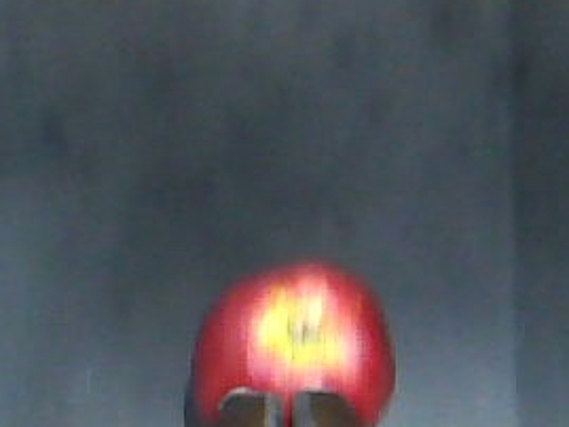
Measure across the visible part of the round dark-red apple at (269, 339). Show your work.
True span: about 6.9 cm
Opposite edges: (199, 335), (391, 347)
Span in the image = sqrt((391 - 199)^2 + (347 - 335)^2) = 192 px
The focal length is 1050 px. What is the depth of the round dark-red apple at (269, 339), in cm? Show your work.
Depth = focal length * true span / span in the image = 1050 * 6.9 / 192 = 37.7 cm
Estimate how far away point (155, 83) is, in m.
0.494
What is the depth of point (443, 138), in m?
0.485
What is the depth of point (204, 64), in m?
0.500
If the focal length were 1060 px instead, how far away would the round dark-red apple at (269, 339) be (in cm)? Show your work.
Depth = focal length * true span / span in the image = 1060 * 6.9 / 192 = 38.1 cm
